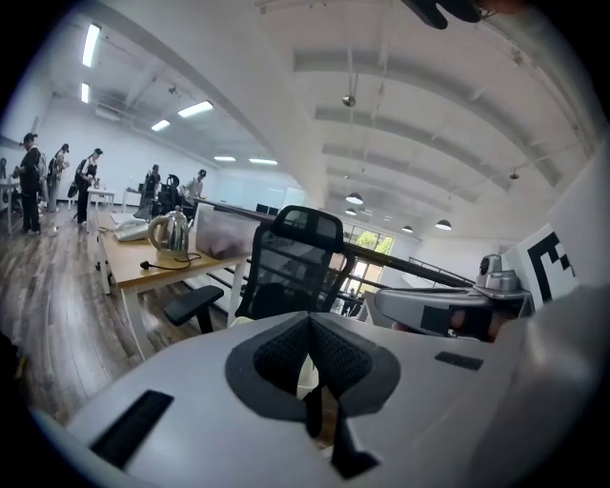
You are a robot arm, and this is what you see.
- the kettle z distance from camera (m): 0.51
